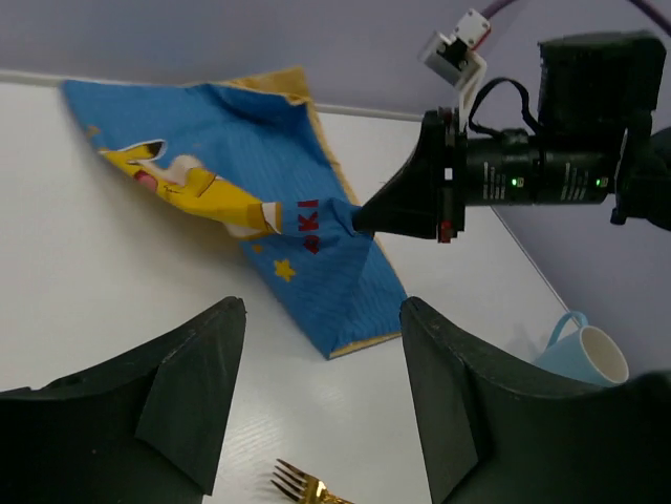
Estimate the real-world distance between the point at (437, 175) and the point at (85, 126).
Approximately 0.433 m.
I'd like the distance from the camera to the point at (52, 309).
Approximately 0.368 m.
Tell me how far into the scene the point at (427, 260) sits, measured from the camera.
Approximately 0.644 m.
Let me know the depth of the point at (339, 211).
Approximately 0.389 m.
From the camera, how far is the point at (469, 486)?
Approximately 0.079 m.
